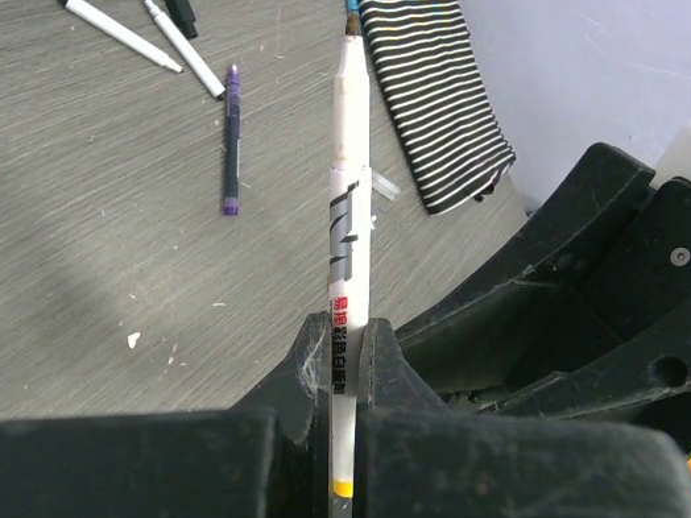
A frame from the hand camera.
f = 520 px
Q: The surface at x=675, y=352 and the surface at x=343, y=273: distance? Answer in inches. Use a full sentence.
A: distance from the surface at x=675, y=352 to the surface at x=343, y=273 is roughly 3.5 in
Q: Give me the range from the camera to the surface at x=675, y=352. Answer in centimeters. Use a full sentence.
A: The camera sees the surface at x=675, y=352 at a depth of 13.2 cm.
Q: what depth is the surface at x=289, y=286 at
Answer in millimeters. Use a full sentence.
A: The camera is separated from the surface at x=289, y=286 by 413 mm.
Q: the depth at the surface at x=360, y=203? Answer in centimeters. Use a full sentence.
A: In this image, the depth of the surface at x=360, y=203 is roughly 11.2 cm.
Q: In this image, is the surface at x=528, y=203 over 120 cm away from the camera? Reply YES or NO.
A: NO
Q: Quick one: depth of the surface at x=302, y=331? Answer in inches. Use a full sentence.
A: The surface at x=302, y=331 has a depth from the camera of 4.9 in.
